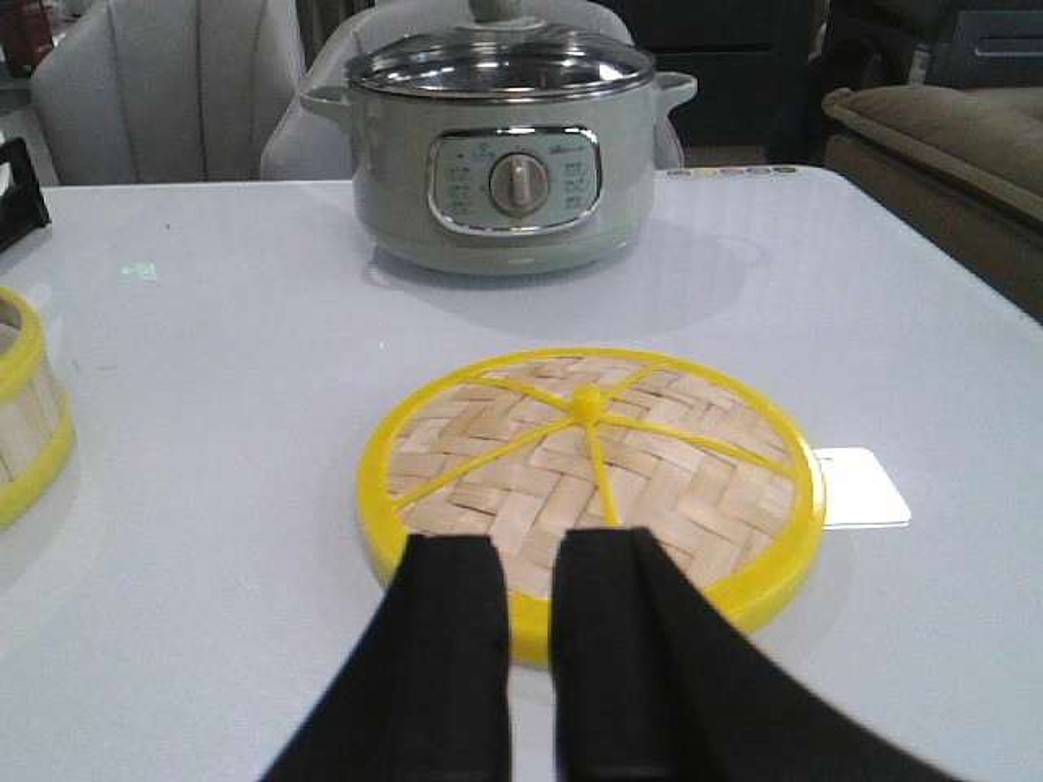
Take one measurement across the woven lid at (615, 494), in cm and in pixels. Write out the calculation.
Actual size ~ 21.0 cm
Edge pixels: (365, 532), (815, 464)
Size in pixels = sqrt((815 - 365)**2 + (532 - 464)**2) = 455 px
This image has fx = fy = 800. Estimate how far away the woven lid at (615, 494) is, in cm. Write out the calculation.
Depth = focal length * actual size / size in pixels = 800 * 21.0 / 455 = 36.9 cm
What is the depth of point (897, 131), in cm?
142.9
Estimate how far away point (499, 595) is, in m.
0.097
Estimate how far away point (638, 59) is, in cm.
62.9
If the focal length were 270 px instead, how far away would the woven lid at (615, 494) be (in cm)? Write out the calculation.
Depth = focal length * actual size / size in pixels = 270 * 21.0 / 455 = 12.5 cm
